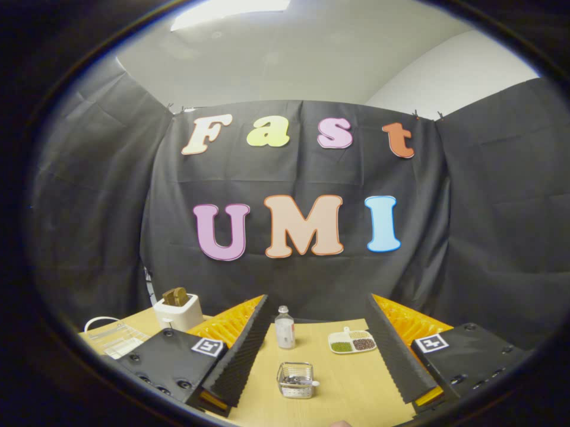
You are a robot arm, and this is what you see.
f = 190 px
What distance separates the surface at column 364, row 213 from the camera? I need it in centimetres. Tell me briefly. Estimated at 86.3 centimeters.
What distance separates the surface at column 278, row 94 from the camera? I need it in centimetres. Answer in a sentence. The depth is 207.2 centimeters.
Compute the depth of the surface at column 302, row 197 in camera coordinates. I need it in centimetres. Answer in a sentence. I'd say 89.5 centimeters.
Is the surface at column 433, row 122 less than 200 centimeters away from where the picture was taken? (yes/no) yes
